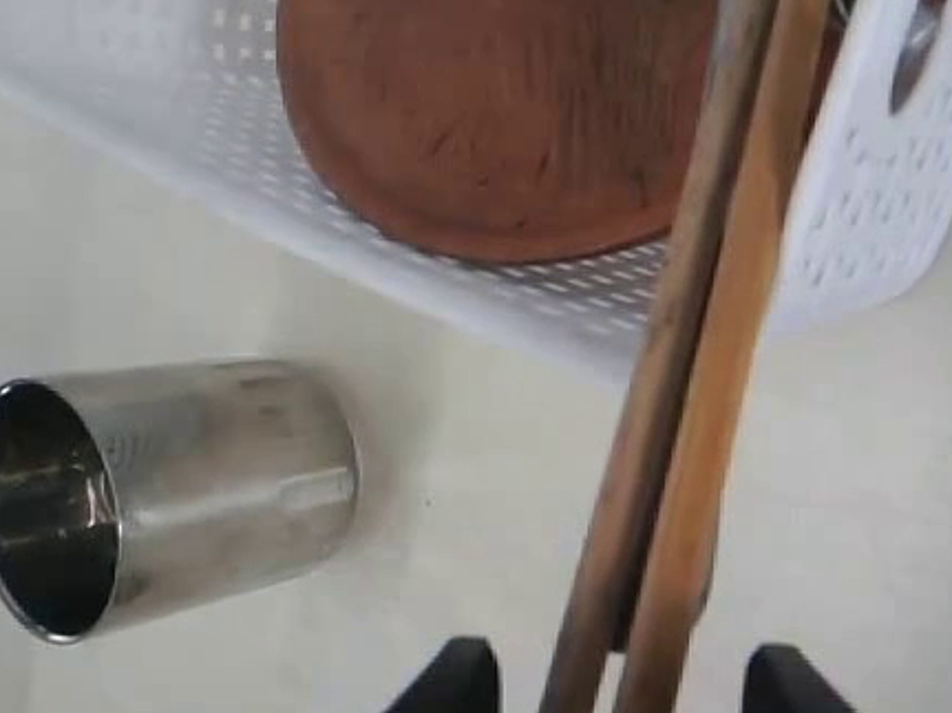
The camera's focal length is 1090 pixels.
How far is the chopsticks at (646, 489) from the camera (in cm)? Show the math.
Actual size: about 1.5 cm
Opposite edges: (603, 479), (719, 507)
Size in pixels = sqrt((719 - 603)^2 + (507 - 479)^2) = 119 px
Depth = focal length * actual size / size in pixels = 1090 * 1.5 / 119 = 13.7 cm
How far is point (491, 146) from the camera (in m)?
0.207
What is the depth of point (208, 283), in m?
0.349
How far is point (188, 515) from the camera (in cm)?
26.2
